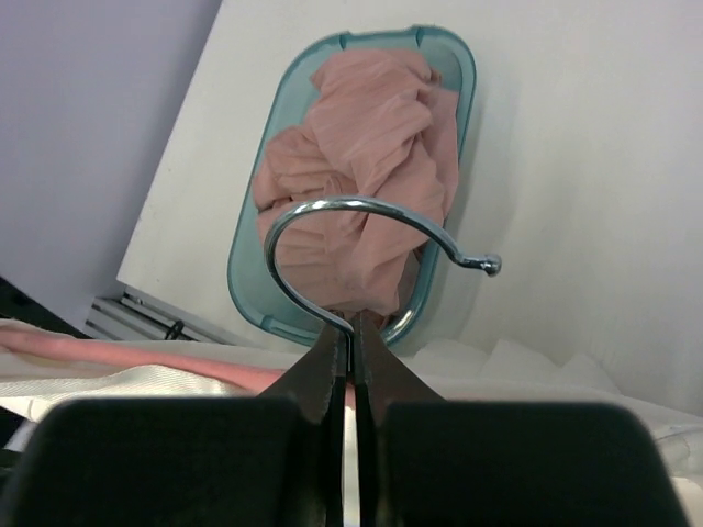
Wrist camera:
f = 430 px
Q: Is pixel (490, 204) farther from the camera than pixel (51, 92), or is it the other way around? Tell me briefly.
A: Farther: pixel (51, 92)
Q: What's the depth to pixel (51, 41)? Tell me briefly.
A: It's 58.7cm away.
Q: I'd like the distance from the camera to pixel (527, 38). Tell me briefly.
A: I'd say 50.6cm.
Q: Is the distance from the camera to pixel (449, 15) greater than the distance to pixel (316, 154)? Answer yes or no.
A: Yes.
